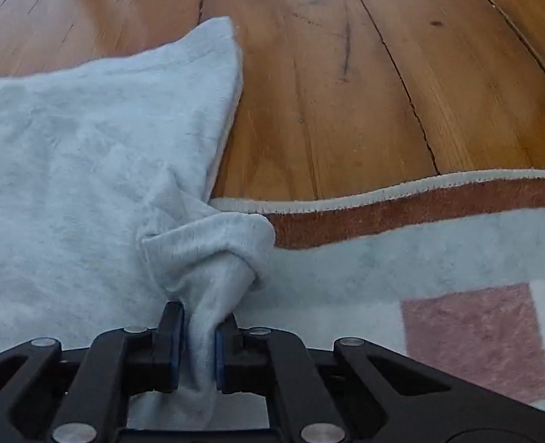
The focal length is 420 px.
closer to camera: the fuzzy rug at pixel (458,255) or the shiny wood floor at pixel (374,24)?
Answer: fuzzy rug
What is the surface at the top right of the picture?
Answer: It is a brown wooden floor made of planks.
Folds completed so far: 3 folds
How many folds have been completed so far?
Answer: So far, 3 folds have been completed.
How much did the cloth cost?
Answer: I can't tell from the photo.
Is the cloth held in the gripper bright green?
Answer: No, the cloth is a pale whitish grey, not bright green.
